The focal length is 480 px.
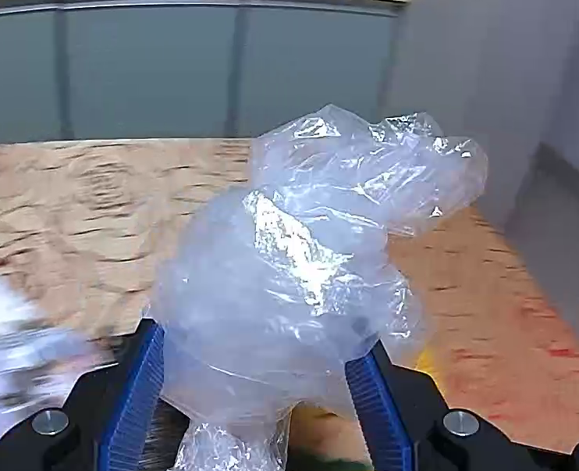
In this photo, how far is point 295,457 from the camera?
21.6 centimetres

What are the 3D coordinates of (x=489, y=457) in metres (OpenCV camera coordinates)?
(0.033, 0.036, 0.067)

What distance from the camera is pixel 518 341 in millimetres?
328

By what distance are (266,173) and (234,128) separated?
0.98m

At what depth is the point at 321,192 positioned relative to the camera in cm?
11.5

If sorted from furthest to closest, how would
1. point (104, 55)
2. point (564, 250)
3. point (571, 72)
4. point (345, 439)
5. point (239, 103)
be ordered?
point (571, 72), point (564, 250), point (239, 103), point (104, 55), point (345, 439)

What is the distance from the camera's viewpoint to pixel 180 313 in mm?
101

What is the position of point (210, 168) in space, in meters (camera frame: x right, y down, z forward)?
(-0.074, -0.063, 0.444)

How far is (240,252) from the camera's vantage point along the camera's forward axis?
0.10 metres

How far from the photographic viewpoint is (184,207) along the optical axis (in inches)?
15.43

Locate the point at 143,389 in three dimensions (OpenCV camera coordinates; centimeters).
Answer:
(-2.9, 3.1, 9.1)

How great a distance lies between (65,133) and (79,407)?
0.97 metres

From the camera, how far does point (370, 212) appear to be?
0.389 feet

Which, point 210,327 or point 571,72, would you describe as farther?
point 571,72

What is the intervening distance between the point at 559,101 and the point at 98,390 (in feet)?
8.38

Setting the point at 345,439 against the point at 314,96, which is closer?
the point at 345,439

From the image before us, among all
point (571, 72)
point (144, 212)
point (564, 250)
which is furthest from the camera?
point (571, 72)

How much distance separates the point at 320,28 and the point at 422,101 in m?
0.28

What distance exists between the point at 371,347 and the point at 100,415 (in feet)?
0.20

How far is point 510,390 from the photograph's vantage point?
0.958ft

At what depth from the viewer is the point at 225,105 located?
101.8 cm

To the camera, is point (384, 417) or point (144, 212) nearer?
point (384, 417)

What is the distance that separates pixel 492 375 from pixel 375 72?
3.095 ft
